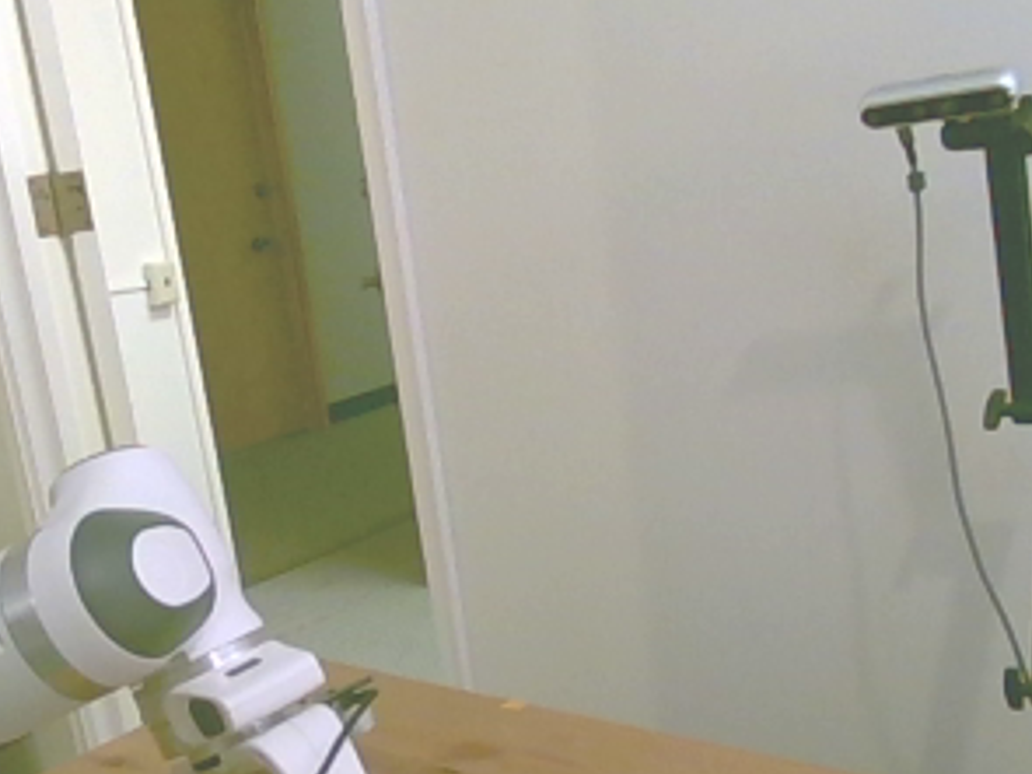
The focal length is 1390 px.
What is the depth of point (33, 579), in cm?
69.9
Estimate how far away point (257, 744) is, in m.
0.747
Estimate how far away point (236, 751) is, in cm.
76.6
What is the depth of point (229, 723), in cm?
74.7
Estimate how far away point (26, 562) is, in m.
0.707
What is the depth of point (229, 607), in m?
0.804
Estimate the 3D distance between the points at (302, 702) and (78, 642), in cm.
13.4
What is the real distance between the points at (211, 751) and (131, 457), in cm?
17.5
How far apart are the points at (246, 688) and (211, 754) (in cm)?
7.2
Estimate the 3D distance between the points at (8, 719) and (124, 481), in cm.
14.3
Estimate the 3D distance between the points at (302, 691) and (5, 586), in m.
0.166
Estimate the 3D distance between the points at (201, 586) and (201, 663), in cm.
5.9
